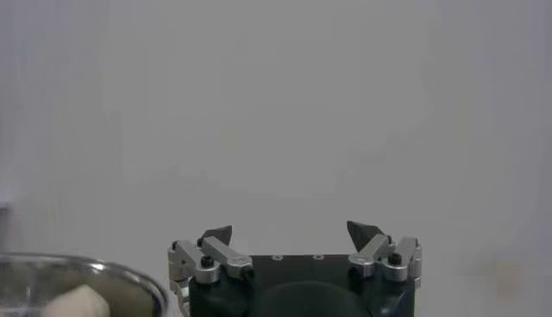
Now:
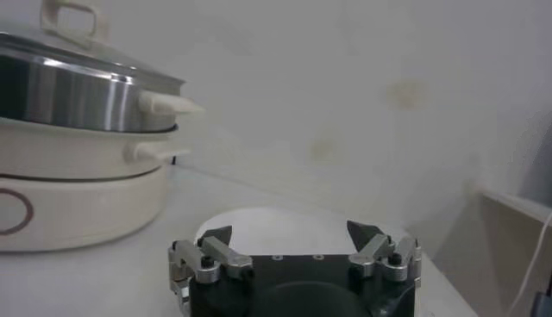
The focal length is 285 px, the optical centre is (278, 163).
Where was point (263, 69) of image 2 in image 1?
[296, 241]
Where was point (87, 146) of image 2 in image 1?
out of view
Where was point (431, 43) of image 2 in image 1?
[525, 200]
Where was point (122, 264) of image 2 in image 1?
out of view
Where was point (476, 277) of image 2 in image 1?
out of view
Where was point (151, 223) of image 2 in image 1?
out of view
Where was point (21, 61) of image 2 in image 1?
out of view
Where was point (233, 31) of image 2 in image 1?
[260, 197]
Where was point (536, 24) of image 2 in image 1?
out of view
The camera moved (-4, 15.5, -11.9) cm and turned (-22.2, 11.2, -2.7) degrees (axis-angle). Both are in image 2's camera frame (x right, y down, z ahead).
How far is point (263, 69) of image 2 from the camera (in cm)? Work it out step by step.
Same point in image 1: (296, 241)
Lens distortion: small
With the camera's turn undone = (296, 241) rotated by (22.2, -11.2, 2.7) degrees = (239, 128)
Parallax in y = 128 - 69 = 59 px
Pixels from centre = 128 - 163 = -35 px
Depth = (focal length * move down - pixels from centre * move ahead) / parallax = (285 * 15.5 - (-35) * (-11.9)) / 59 = (4417.5 - 416.5) / 59 = 4001 / 59 = 67.8 cm
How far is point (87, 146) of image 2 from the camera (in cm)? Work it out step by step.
Same point in image 1: out of view, so can't triangulate
Depth ~ 29.6 cm
